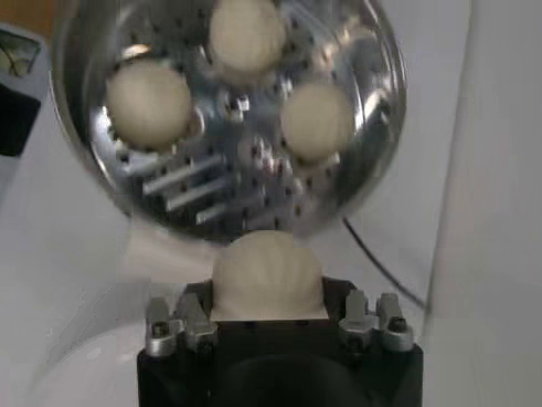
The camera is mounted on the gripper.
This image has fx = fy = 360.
point <246, 212> depth estimate ... 35.4 cm
point <469, 207> or point <130, 262> farther away ... Point <469, 207>
depth at point <357, 174> ... 33.5 cm
